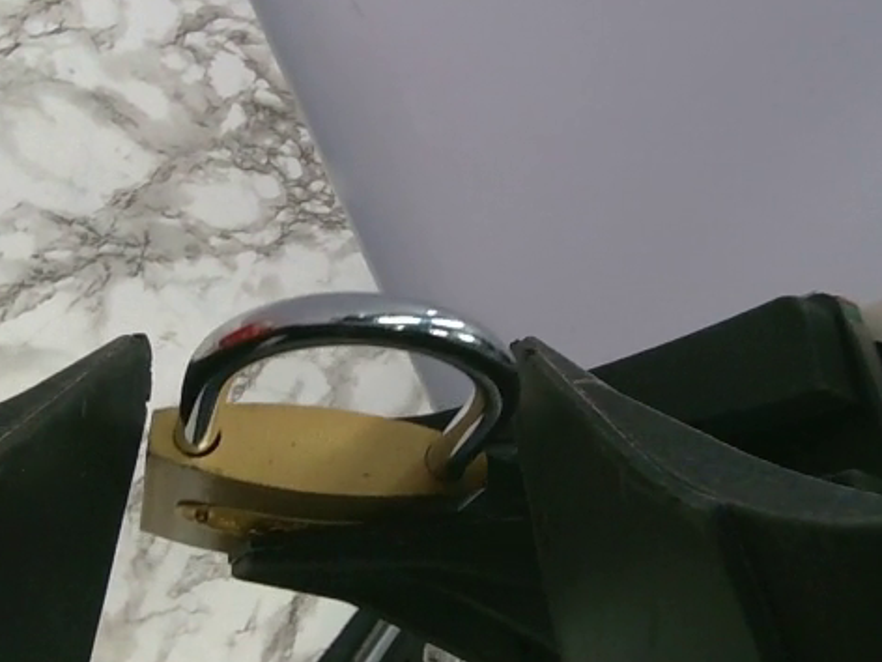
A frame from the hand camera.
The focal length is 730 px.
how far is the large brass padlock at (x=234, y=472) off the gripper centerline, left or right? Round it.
Left 2 cm
